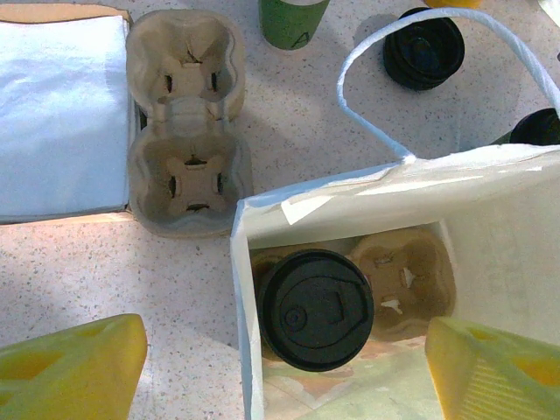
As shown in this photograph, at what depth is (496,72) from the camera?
0.441m

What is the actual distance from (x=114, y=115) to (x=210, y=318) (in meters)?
0.228

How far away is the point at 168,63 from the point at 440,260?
0.339 metres

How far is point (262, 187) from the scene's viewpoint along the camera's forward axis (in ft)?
1.249

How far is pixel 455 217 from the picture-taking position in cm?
31.9

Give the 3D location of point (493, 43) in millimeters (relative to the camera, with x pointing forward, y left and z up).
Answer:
(448, -284, 221)

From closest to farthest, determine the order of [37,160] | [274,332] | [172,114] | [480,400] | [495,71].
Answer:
1. [480,400]
2. [274,332]
3. [172,114]
4. [37,160]
5. [495,71]

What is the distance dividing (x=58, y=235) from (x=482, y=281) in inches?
16.13

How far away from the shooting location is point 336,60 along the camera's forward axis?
1.369 ft

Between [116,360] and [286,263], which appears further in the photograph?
[286,263]

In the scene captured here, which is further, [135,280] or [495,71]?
[495,71]

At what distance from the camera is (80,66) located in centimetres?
34.4

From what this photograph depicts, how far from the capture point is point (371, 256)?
362 mm

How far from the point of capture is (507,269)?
0.264 m

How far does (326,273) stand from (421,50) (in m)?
0.318

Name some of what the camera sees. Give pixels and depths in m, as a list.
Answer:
- spare carrier (186, 122): 0.302 m

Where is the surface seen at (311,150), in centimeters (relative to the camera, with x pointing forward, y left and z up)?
(39.5, -3.7, 6.8)

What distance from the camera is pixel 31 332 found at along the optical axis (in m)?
0.332
